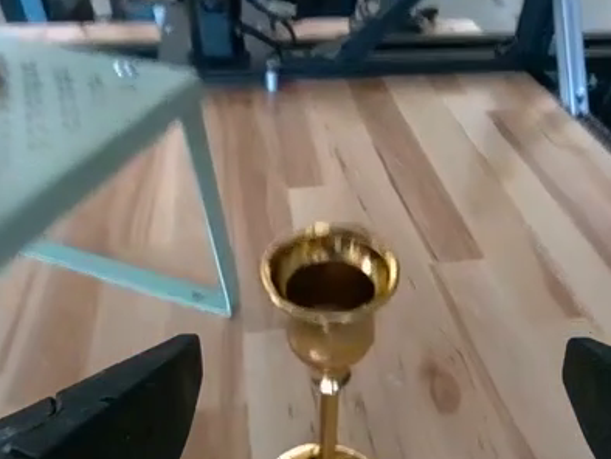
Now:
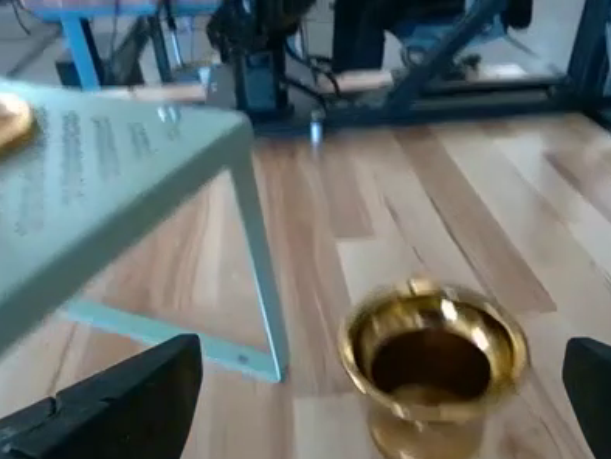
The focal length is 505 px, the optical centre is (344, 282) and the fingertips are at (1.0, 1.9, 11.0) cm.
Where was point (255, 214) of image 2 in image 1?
[205, 162]
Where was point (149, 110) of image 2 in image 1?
[106, 64]
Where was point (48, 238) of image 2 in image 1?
[14, 184]
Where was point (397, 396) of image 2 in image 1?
[309, 309]
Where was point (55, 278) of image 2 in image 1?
[20, 223]
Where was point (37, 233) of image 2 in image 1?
[4, 179]
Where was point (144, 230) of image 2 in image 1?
[109, 180]
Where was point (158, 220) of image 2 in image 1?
[121, 172]
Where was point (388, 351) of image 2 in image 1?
[300, 279]
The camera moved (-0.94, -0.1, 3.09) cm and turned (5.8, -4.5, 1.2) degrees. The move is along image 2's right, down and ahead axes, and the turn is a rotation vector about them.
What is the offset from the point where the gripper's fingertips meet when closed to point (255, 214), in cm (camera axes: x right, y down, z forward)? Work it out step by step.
Match in image 1: (205, 162)
Lens distortion: small
Without the rotation = (205, 162) rotated by (-5.8, 4.5, -1.2) degrees = (247, 219)
Parallax in x = 247 − 255 = -8 px, too small to triangulate
Depth by eye ≈ 21.5 cm
Right of the camera = (x − centre x) × depth / focal length = (255 − 344) × 21.5 / 505 = -3.8 cm
Down from the camera = (y − centre y) × depth / focal length = (214 − 282) × 21.5 / 505 = -2.9 cm
From the fingertips = (right, down, depth) − fingertips = (-3.8, -2.9, 21.5) − (1.0, 1.9, 11.0) = (-4.8, -4.8, 10.5) cm
Between the fingers? no
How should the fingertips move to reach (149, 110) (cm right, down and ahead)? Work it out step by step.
Match in image 1: (106, 64)
Lens distortion: small
Without the rotation = (106, 64) rotated by (-5.8, 4.5, -1.2) degrees = (157, 132)
Parallax in y = 132 − 110 = 22 px
Pixels from centre = 132 − 282 = -150 px
Depth = (focal length × move down − pixels from centre × move ahead) / parallax = (505 × (-0.1) − (-150) × 3.09) / 22 = (-50.5 − (-463.5)) / 22 = 413 / 22 = 18.8 cm
Right of the camera = (x − centre x) × depth / focal length = (149 − 344) × 18.8 / 505 = -7.3 cm
Down from the camera = (y − centre y) × depth / focal length = (110 − 282) × 18.8 / 505 = -6.4 cm
From the fingertips = (right, down, depth) − fingertips = (-7.3, -6.4, 18.8) − (1.0, 1.9, 11.0) = (-8.3, -8.3, 7.8) cm
Between the fingers? no
